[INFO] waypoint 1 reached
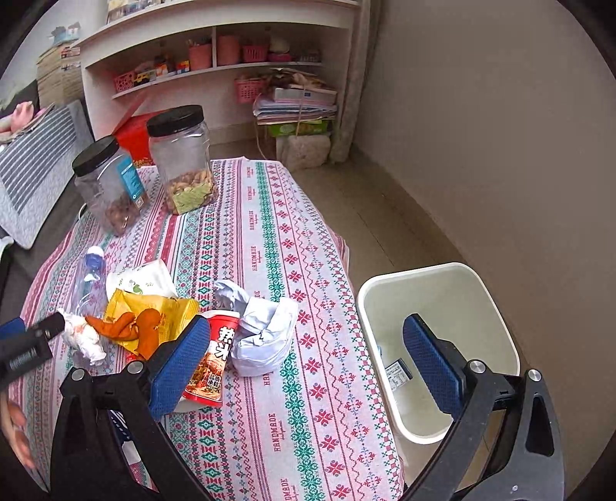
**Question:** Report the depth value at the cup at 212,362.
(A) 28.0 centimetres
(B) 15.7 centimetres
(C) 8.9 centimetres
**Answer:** (B)

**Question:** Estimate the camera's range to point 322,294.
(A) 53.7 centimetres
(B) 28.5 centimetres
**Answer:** (B)

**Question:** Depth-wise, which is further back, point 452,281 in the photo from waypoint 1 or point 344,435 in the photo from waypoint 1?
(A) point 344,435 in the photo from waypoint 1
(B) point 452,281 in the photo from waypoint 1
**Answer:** (B)

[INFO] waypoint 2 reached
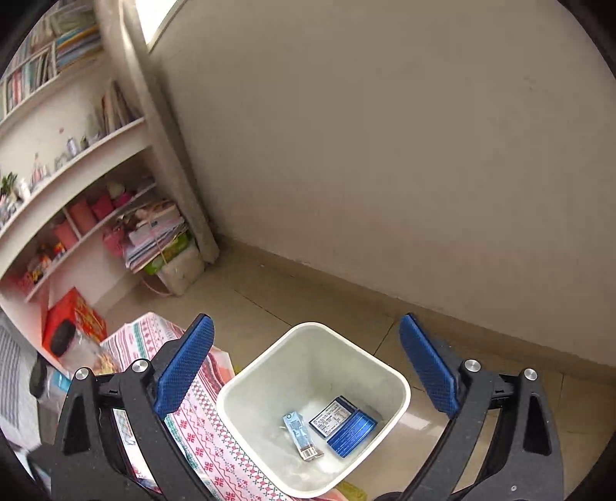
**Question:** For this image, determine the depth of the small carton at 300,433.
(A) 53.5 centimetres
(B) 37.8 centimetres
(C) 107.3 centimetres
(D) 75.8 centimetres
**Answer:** (B)

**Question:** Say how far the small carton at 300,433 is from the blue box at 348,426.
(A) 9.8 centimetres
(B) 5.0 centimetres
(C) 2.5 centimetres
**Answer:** (A)

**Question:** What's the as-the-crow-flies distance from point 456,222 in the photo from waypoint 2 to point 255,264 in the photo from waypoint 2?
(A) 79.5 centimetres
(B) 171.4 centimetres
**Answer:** (A)

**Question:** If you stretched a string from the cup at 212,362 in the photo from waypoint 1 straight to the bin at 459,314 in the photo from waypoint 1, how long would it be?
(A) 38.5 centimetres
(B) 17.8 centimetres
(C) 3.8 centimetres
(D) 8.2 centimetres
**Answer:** (A)

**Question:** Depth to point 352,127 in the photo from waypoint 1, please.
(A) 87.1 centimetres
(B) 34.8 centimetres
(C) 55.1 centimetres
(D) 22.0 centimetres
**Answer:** (A)

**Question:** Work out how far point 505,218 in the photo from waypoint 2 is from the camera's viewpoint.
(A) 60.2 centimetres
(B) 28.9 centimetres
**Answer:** (B)

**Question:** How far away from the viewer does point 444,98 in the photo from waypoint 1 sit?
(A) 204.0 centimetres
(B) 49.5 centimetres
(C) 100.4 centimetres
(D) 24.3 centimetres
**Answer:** (B)

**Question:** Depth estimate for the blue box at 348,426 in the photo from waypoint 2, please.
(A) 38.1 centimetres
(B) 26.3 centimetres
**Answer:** (A)

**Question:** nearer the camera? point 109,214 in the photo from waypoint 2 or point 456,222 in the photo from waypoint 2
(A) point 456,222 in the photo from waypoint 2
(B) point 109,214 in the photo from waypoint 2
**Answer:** (A)

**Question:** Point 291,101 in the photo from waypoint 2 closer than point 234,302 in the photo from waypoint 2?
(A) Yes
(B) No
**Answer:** (A)

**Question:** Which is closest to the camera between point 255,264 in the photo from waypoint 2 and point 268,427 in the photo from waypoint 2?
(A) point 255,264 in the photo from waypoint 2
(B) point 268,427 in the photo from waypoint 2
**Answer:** (B)

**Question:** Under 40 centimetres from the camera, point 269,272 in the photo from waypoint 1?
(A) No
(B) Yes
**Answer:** (B)

